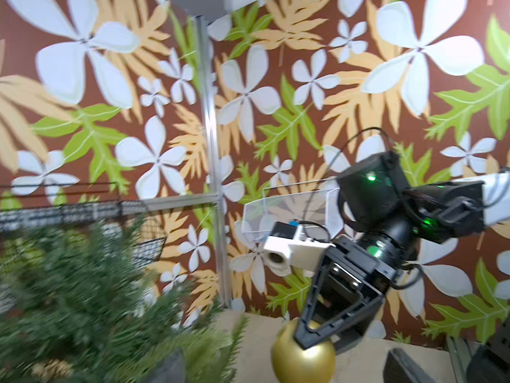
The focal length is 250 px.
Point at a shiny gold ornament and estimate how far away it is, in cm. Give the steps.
Pixel: (304, 369)
Edge pixels: (274, 371), (331, 343)
Size in pixels = √((331 − 274)² + (371 − 343)²) = 64 px
Physical size ≈ 5.3 cm
Distance from the camera = focal length × physical size ÷ size in pixels = 250 × 5.3 ÷ 64 = 20.7 cm
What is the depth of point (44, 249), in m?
0.199
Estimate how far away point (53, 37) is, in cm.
49.3
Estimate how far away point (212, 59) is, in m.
0.874
